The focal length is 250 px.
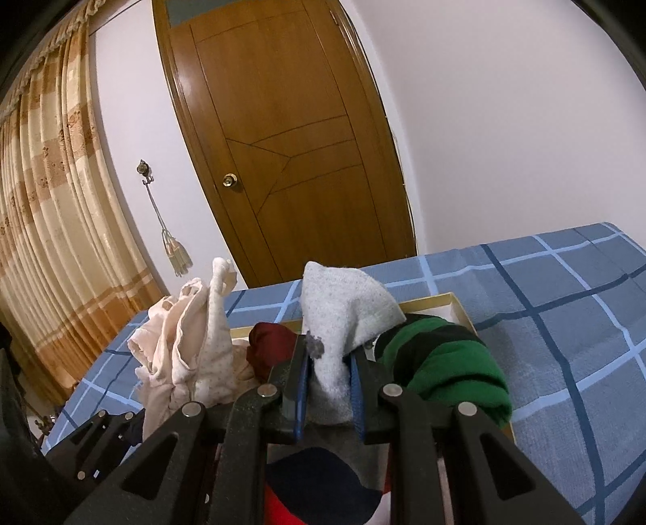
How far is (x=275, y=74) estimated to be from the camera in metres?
0.79

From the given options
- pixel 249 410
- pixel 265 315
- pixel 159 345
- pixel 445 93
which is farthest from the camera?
pixel 445 93

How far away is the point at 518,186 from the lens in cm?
50.1

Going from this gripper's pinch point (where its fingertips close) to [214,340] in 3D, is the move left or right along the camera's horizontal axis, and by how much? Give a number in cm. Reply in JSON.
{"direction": "left", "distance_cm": 6.8}

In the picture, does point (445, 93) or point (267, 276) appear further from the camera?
point (267, 276)

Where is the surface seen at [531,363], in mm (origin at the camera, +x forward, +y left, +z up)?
(149, -176, -73)

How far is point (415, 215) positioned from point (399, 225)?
0.10m

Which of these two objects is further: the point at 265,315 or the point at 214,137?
the point at 214,137

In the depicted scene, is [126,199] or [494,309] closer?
[494,309]

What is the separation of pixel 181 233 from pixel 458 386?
47.80 inches

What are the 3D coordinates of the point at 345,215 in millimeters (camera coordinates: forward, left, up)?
(1143, -91, 292)

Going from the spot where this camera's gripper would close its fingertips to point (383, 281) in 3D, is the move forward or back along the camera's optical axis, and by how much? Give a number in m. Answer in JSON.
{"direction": "forward", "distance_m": 0.204}

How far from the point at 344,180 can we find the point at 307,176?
170 mm

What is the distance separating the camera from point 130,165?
81.3 centimetres

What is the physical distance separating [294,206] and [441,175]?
654mm

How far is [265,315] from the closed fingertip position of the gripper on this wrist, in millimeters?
239

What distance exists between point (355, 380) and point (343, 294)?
1.43 inches

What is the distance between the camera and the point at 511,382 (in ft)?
0.48

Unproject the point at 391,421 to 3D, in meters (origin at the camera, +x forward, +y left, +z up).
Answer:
(0.067, -0.021, -0.045)

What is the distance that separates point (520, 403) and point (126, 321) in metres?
1.51

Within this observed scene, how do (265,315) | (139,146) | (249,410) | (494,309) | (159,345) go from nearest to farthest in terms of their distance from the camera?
(249,410)
(159,345)
(494,309)
(265,315)
(139,146)

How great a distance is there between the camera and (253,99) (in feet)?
2.73

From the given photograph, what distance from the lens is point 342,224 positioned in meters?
1.16

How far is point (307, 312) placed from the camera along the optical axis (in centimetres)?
11.2

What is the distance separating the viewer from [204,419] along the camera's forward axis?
2.43 inches

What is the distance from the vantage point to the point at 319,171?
1.03 metres

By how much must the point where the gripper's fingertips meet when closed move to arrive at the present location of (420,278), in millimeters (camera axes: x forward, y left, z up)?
(183, -125, 36)
